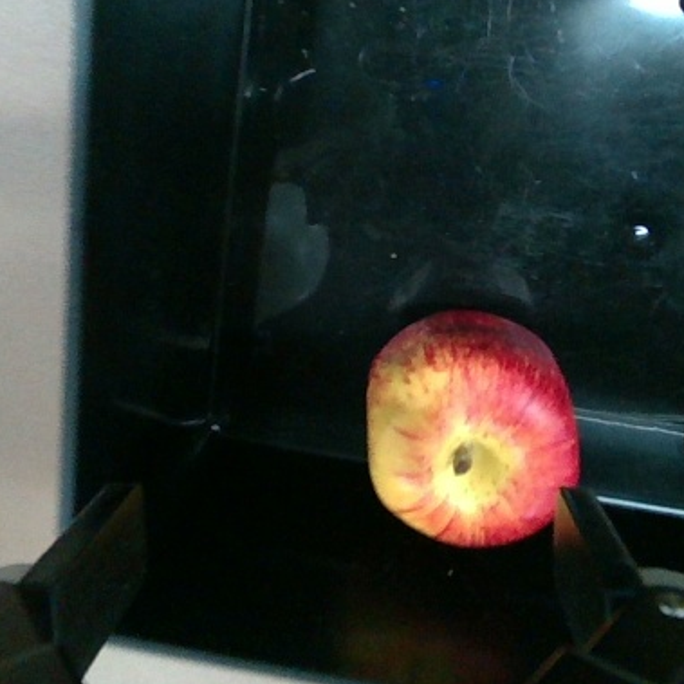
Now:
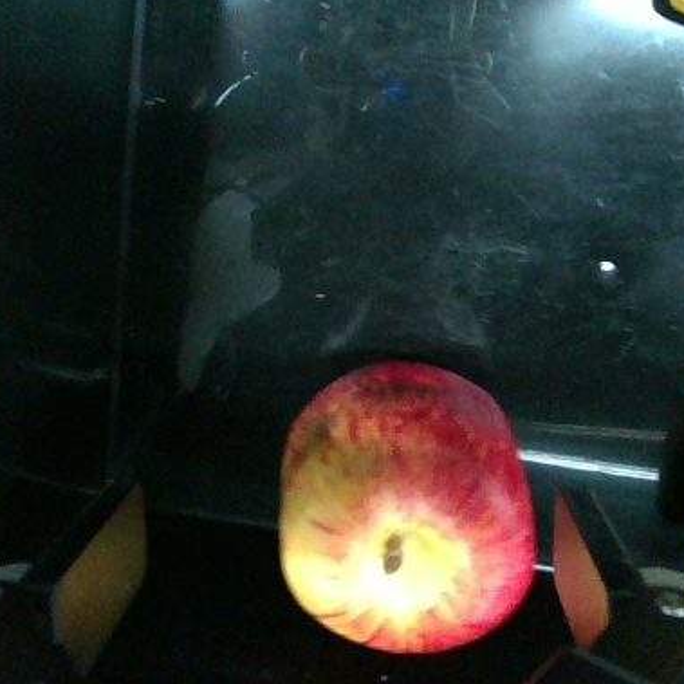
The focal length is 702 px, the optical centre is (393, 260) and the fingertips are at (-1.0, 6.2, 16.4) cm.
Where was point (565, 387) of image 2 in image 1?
[603, 335]
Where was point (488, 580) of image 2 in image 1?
[540, 481]
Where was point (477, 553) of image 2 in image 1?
[532, 457]
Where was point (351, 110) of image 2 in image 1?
[422, 97]
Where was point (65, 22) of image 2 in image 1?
[201, 25]
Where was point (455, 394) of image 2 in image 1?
[512, 333]
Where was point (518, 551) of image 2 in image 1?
[566, 457]
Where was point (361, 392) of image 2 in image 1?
[434, 330]
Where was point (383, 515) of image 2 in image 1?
[455, 425]
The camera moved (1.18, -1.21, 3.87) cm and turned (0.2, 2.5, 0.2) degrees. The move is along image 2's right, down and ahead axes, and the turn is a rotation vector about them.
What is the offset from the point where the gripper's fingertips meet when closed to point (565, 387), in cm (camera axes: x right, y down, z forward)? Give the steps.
Match in image 1: (603, 335)
Lens distortion: small
Without the rotation = (603, 335) rotated by (-0.2, -2.5, -0.2) degrees = (570, 336)
Parallax in y = 336 - 387 = -51 px
Pixels from centre = 336 - 260 = 76 px
Depth = (focal length * move down - pixels from centre * move ahead) / parallax = (702 * (-1.21) - 76 * 3.87) / (-51) = (-849.42 - 294.12) / (-51) = -1143.54 / (-51) = 22.4 cm
Right of the camera = (x - centre x) * depth / focal length = (565 - 393) * 22.4 / 702 = 5.5 cm
Down from the camera = (y - centre y) * depth / focal length = (387 - 260) * 22.4 / 702 = 4.1 cm
From the fingertips = (right, down, depth) - fingertips = (5.5, 4.1, 22.4) - (-1.0, 6.2, 16.4) = (6.5, -2.1, 6.0) cm
Between the fingers? no
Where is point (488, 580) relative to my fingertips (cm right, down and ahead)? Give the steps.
Match in image 1: (540, 481)
Lens distortion: small
Without the rotation = (540, 481) rotated by (-0.2, -2.5, -0.2) degrees = (509, 481)
Parallax in y = 481 - 580 = -99 px
Pixels from centre = 481 - 260 = 221 px
Depth = (focal length * move down - pixels from centre * move ahead) / parallax = (702 * (-1.21) - 221 * 3.87) / (-99) = (-849.42 - 855.27) / (-99) = -1704.69 / (-99) = 17.2 cm
Right of the camera = (x - centre x) * depth / focal length = (488 - 393) * 17.2 / 702 = 2.3 cm
Down from the camera = (y - centre y) * depth / focal length = (580 - 260) * 17.2 / 702 = 7.8 cm
From the fingertips = (right, down, depth) - fingertips = (2.3, 7.8, 17.2) - (-1.0, 6.2, 16.4) = (3.3, 1.6, 0.8) cm
Between the fingers? no
